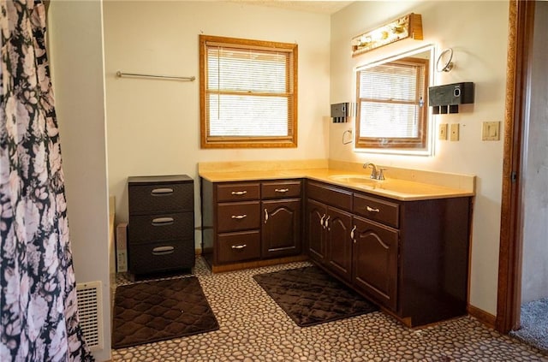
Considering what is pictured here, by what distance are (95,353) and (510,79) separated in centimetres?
264

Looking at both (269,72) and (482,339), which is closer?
(482,339)

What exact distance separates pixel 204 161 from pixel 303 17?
5.63 ft

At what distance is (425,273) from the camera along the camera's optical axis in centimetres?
246

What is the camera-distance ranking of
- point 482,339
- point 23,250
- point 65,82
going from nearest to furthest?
1. point 23,250
2. point 65,82
3. point 482,339

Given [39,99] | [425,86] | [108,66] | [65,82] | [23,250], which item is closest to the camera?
[23,250]

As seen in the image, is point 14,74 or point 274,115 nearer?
point 14,74

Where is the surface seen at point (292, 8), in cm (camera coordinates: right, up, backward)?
(18, 165, -390)

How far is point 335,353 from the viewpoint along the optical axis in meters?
2.20

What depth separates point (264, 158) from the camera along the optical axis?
13.2 ft

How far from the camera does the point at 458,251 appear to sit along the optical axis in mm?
2539

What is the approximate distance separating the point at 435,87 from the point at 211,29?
206cm

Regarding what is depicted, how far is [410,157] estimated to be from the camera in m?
3.08

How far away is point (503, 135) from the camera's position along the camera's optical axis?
2.33 metres

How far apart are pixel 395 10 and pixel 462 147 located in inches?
50.4

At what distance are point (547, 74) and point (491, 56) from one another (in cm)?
46

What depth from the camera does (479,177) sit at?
2.50 metres

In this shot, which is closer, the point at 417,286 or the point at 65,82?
the point at 65,82

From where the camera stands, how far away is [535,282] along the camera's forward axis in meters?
2.79

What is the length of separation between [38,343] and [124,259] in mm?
1874

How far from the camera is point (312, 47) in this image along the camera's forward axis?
13.4 feet

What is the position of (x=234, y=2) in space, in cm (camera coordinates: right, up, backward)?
(-36, 164, -375)

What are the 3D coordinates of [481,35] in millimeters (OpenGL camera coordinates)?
(1249, 876, -2465)
